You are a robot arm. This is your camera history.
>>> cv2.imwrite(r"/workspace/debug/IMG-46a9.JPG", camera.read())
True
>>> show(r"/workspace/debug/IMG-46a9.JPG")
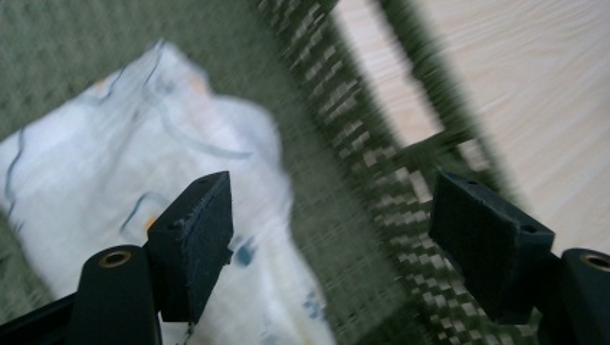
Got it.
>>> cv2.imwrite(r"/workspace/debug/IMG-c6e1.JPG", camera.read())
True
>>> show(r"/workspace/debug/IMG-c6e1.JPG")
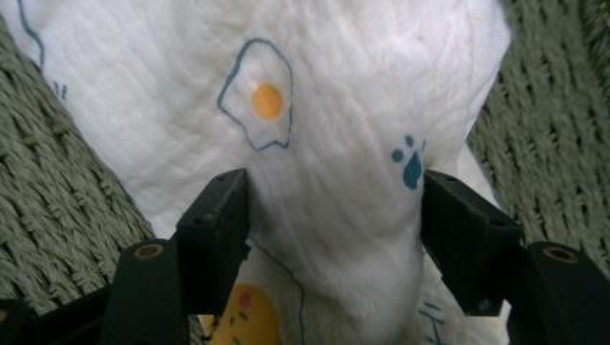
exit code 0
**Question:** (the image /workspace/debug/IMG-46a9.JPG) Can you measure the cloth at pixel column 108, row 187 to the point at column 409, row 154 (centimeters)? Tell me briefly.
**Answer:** About 16.2 cm.

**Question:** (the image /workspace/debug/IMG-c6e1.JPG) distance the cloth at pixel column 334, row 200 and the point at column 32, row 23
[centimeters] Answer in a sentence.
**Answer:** I'd say 9.6 cm.

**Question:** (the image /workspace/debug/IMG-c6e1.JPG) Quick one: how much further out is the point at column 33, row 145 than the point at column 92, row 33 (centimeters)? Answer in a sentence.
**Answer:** The point at column 33, row 145 is 2.1 cm farther back.

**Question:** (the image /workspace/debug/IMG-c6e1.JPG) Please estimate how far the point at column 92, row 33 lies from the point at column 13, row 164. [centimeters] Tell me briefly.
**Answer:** Just about 6.0 cm.

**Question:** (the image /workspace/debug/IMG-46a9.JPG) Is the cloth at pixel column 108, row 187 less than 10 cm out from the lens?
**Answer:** nope

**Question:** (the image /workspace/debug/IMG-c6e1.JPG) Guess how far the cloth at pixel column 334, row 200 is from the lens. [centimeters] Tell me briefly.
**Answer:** About 8.4 cm from the camera.

